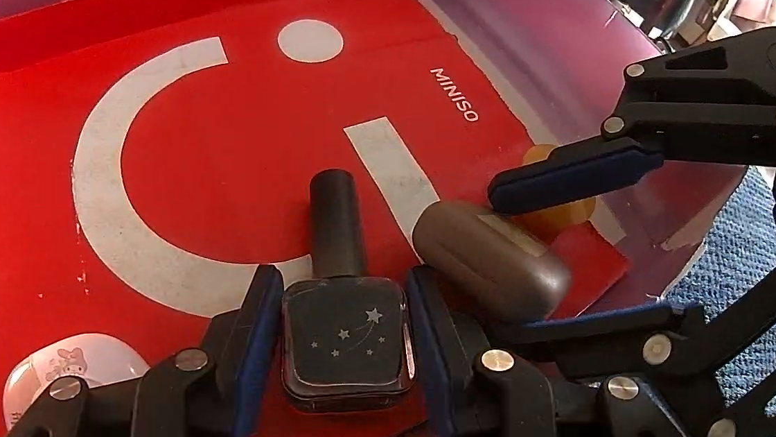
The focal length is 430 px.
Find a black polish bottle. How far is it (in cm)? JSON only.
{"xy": [346, 332], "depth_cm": 10.4}
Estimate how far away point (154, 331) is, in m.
0.114
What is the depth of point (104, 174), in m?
0.143
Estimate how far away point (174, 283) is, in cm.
12.5
